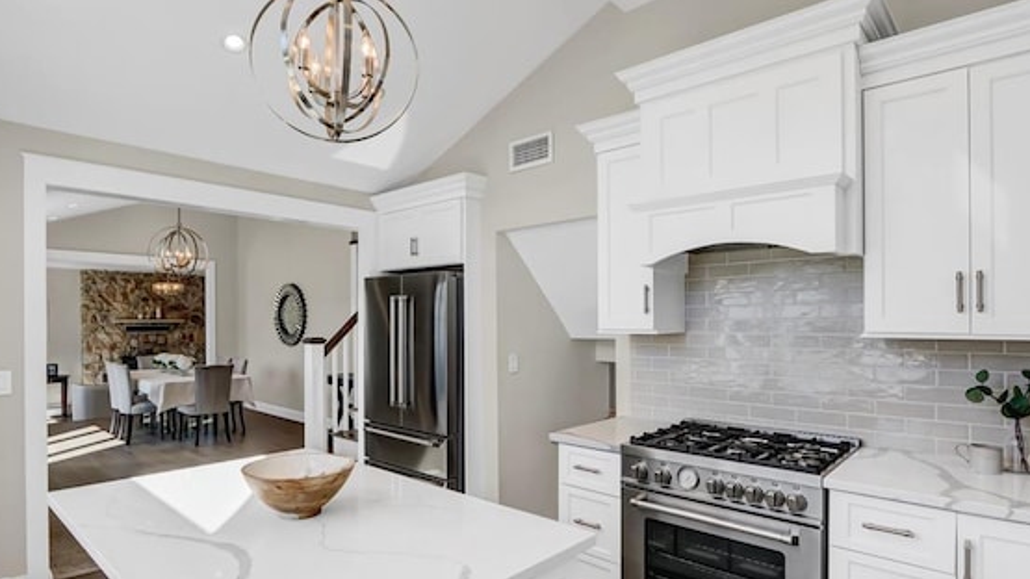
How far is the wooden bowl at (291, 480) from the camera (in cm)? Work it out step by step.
Edges: (240, 470), (344, 485)
Real size ≈ 28.7 cm
Size in the image = √((344 − 240)² + (485 − 470)²) = 105 px
Focal length ≈ 600 px
Distance from the camera = focal length × real size ÷ size in the image = 600 × 28.7 ÷ 105 = 164.0 cm
